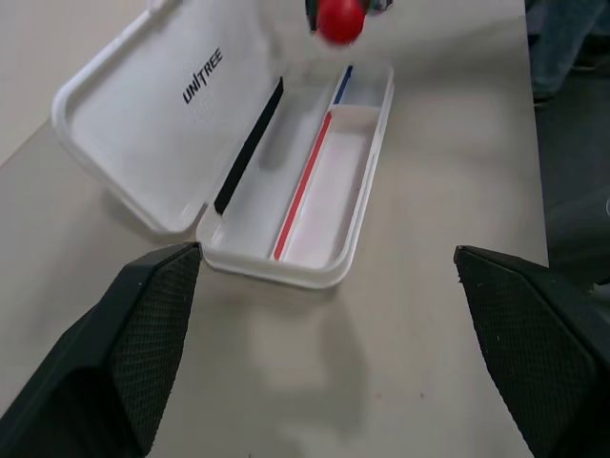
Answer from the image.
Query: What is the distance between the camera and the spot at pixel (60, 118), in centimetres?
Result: 15.1 centimetres
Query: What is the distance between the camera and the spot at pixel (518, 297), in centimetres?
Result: 7.4 centimetres
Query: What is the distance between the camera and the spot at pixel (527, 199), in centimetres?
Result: 21.7 centimetres
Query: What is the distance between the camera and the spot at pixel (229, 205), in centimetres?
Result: 23.5 centimetres
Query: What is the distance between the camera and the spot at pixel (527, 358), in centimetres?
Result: 7.1 centimetres
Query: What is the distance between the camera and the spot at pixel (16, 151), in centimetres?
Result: 32.1 centimetres
